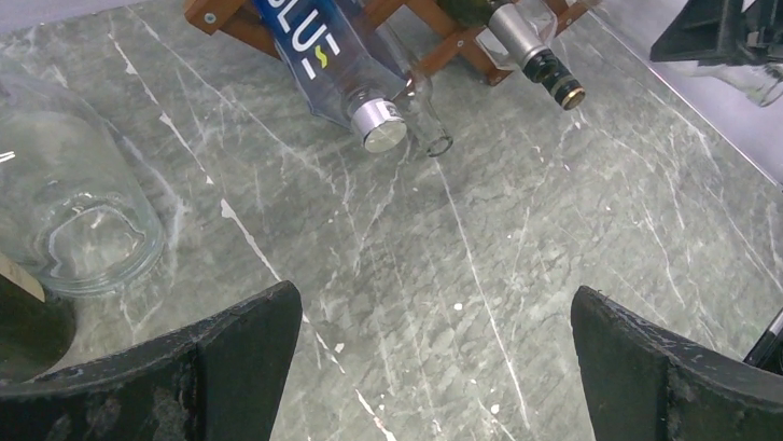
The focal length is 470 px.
The forward distance from the fingertips along the tool axis to the blue-labelled bottle at (321, 39) is 22.9 cm.
With respect to the gripper tips, the lateral displacement of the blue-labelled bottle at (321, 39) is 8.8 cm to the left.
